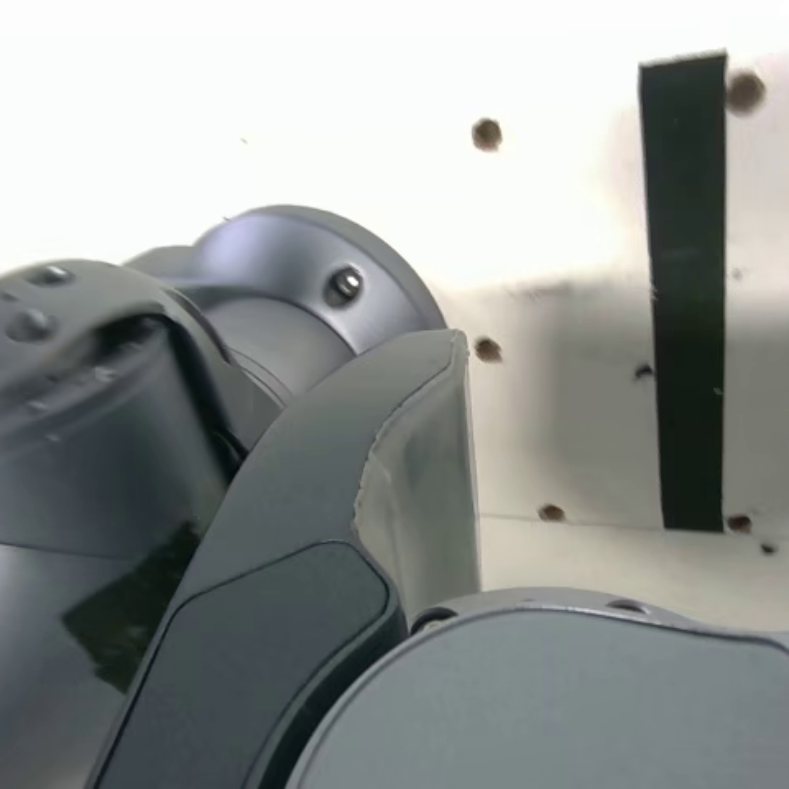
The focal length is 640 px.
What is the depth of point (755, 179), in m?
0.161
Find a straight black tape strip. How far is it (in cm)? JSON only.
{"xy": [681, 94], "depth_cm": 15.6}
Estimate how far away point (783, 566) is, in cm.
22.1
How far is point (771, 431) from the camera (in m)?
0.196
